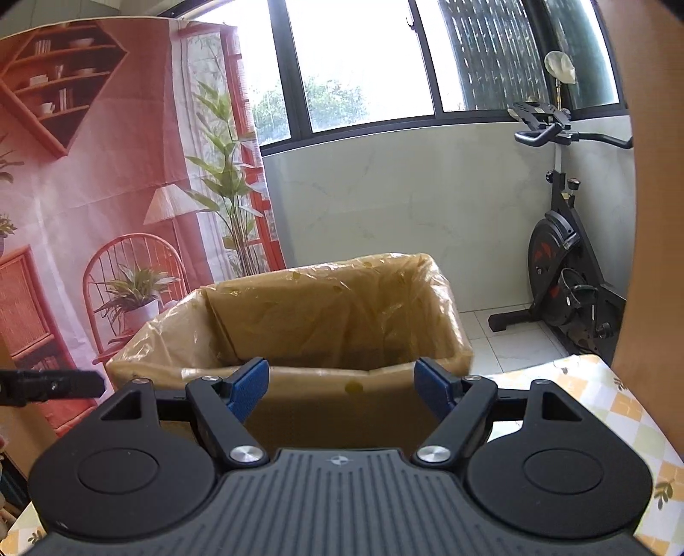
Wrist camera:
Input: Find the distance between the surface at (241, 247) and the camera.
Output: About 128.3 cm.
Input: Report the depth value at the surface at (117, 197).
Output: About 84.3 cm.
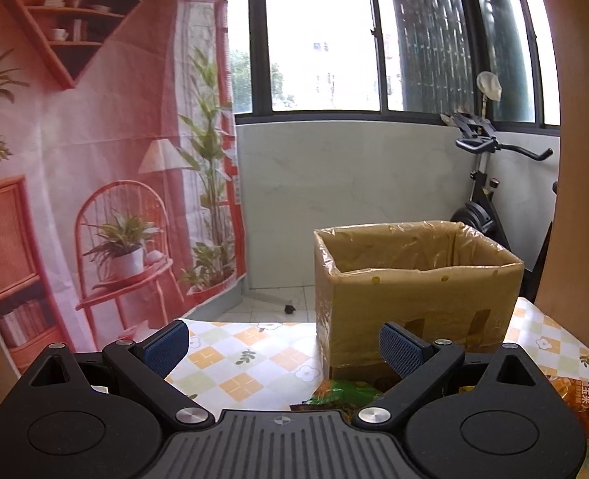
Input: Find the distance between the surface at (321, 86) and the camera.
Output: About 170.9 cm.
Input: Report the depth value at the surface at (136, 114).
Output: About 91.6 cm.
